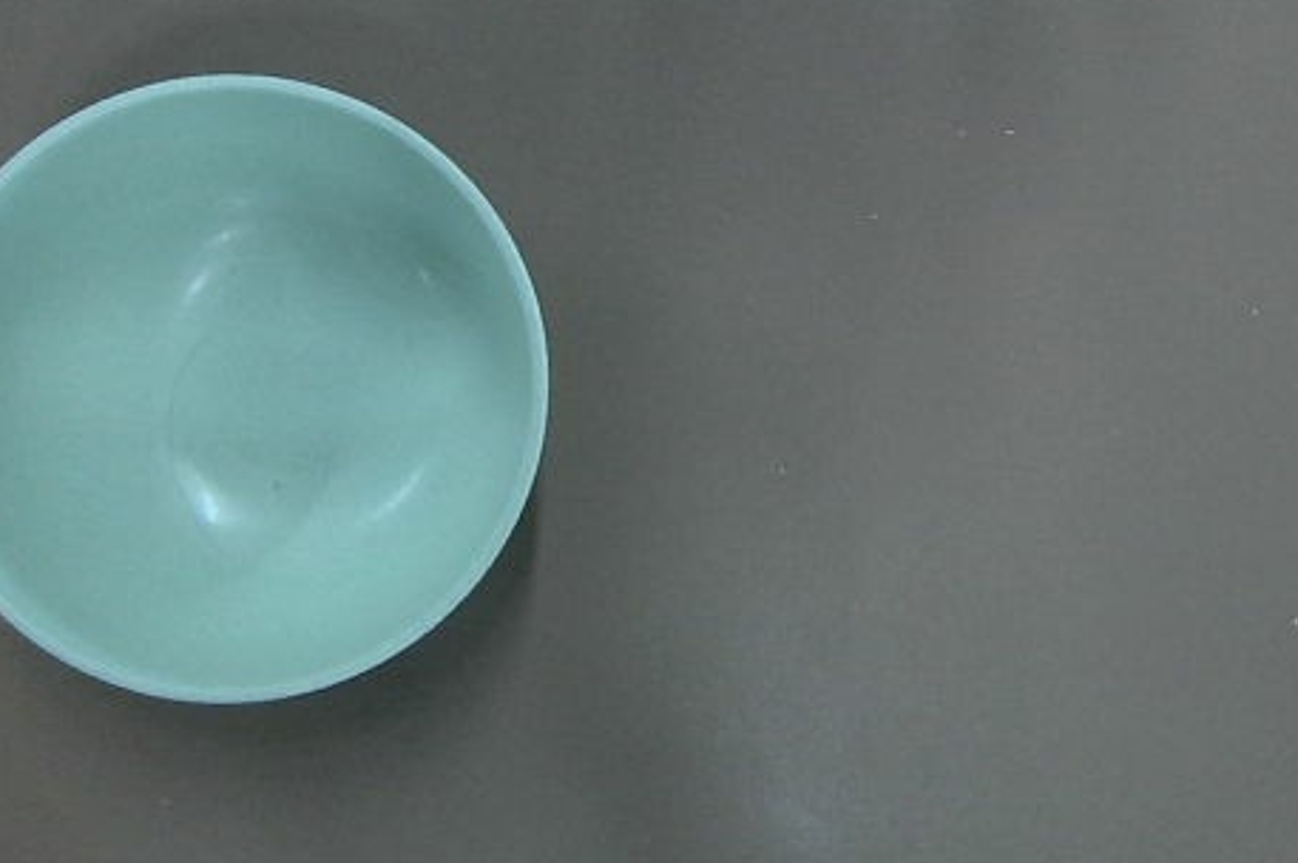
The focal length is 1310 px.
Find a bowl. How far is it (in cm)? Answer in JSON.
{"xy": [225, 353], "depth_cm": 33.0}
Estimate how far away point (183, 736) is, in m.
0.333
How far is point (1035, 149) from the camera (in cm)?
35.2
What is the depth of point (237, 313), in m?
0.331
